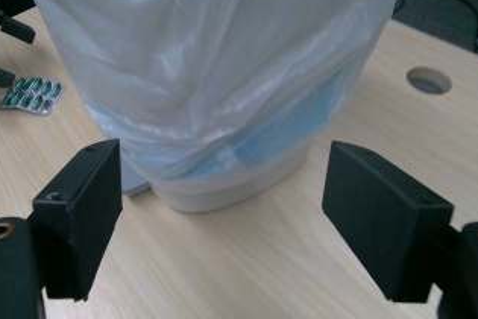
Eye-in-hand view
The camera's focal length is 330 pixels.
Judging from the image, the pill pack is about 3.0 inches long.
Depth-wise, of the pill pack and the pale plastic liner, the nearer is the pale plastic liner.
